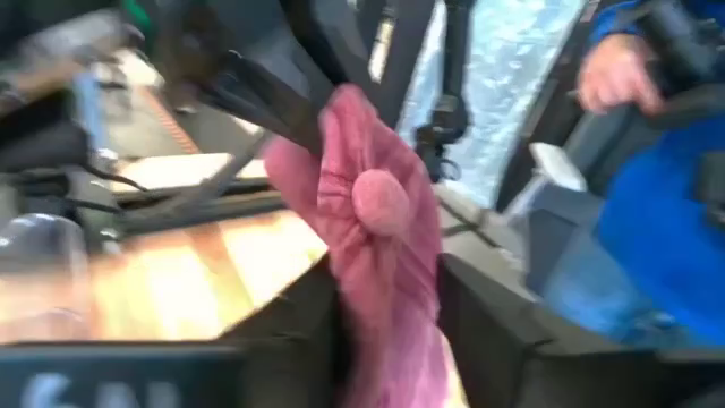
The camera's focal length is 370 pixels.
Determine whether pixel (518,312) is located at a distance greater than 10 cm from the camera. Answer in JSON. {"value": false}
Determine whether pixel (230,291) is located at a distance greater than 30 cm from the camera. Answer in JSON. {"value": true}
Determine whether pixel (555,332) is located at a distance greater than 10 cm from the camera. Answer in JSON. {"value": false}
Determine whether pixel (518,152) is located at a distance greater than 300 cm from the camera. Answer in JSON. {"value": false}
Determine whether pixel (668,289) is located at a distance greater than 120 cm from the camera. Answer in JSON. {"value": false}
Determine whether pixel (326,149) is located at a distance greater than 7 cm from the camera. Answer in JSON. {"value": true}
